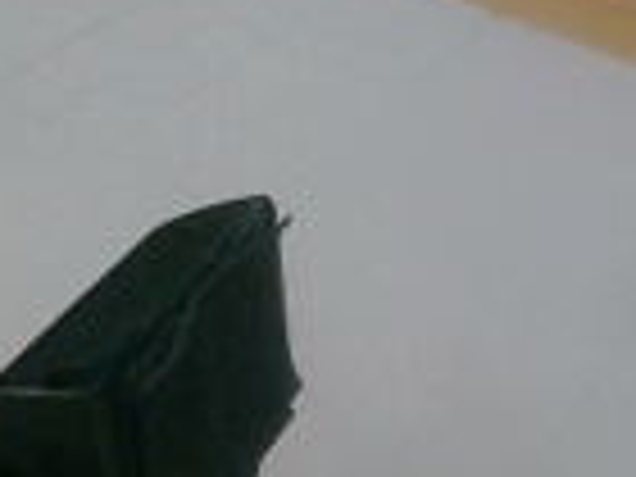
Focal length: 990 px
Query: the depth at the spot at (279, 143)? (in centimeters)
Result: 35.2 centimeters
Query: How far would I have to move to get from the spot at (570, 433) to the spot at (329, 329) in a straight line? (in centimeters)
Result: 7.5 centimeters
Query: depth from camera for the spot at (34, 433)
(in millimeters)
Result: 71 millimeters
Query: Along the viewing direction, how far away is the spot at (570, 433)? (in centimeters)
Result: 25.7 centimeters
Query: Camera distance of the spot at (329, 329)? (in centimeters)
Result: 29.0 centimeters
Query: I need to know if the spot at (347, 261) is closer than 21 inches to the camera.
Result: yes
